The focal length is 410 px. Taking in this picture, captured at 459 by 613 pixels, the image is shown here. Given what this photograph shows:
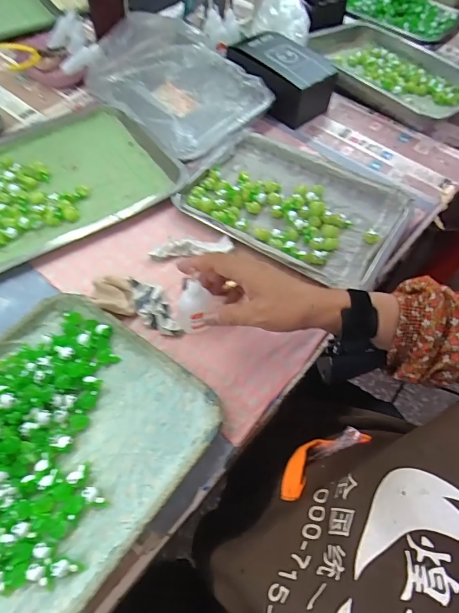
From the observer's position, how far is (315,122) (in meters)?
0.707

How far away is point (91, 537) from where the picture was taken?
374 millimetres

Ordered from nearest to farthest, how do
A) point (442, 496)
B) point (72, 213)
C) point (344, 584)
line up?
1. point (442, 496)
2. point (344, 584)
3. point (72, 213)

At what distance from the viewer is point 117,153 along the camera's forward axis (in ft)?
2.167

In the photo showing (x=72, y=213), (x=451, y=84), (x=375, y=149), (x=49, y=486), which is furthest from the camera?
(x=451, y=84)

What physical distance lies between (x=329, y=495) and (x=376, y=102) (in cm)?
67.0

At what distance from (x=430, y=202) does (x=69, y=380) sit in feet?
1.841

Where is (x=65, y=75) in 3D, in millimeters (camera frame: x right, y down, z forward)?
(-292, -411, 725)

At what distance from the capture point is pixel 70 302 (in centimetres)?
49.4

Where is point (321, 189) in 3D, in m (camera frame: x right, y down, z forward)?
(0.138, -0.175, 0.612)

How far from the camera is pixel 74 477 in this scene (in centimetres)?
38.8

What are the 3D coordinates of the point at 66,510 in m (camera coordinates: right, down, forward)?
(-0.151, 0.189, 0.378)

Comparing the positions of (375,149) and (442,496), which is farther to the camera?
(375,149)

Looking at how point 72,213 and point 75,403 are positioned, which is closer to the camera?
point 75,403

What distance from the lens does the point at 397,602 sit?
0.253 metres

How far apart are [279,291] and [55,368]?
0.254 meters

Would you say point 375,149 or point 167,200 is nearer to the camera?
point 167,200

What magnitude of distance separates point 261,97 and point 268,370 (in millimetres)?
458

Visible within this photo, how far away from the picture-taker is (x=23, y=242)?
1.842 feet

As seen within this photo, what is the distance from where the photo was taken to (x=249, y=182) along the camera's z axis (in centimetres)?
60.3

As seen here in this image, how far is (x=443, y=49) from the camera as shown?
2.886ft

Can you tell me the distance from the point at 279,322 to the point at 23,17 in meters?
0.879

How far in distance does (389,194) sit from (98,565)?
57.3cm
